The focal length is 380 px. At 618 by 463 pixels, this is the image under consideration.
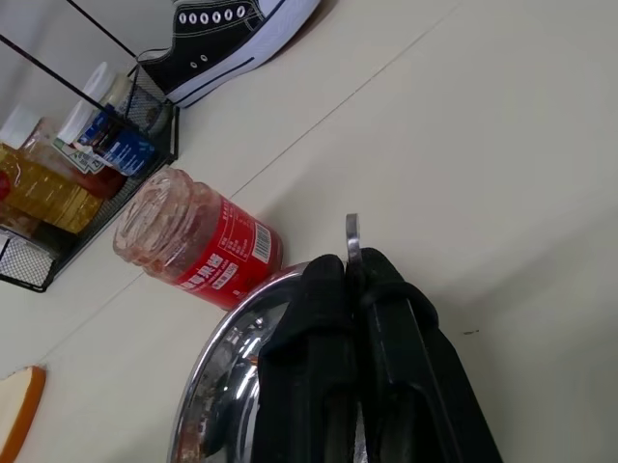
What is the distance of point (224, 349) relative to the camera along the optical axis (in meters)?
0.187

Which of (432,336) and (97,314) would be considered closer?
(432,336)

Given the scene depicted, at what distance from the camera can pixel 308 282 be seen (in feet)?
0.261

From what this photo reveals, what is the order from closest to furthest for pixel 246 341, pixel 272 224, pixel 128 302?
pixel 246 341, pixel 272 224, pixel 128 302

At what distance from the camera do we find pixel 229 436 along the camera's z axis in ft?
0.582

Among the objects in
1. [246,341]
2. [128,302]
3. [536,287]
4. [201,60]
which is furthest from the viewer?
[201,60]

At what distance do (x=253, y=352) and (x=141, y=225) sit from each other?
86 millimetres

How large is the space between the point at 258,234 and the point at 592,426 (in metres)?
0.166

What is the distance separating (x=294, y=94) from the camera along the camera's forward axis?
0.336 metres

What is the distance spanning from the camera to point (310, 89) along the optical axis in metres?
0.321

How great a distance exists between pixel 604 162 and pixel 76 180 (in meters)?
0.552

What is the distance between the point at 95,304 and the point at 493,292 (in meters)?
0.390

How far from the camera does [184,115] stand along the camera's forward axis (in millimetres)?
497

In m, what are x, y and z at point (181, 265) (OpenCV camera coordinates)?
(-0.066, 0.017, 0.198)

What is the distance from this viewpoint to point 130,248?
0.192 metres

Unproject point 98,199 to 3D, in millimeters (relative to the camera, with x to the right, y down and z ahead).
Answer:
(-297, -47, 535)

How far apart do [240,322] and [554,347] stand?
0.130 m

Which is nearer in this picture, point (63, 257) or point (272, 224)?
point (272, 224)

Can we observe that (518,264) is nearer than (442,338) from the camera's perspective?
No

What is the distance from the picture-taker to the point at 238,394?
0.601ft

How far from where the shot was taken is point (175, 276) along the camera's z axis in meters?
0.201

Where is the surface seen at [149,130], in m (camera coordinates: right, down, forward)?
(-0.210, -0.135, 0.501)

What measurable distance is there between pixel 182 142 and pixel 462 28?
1.085 ft
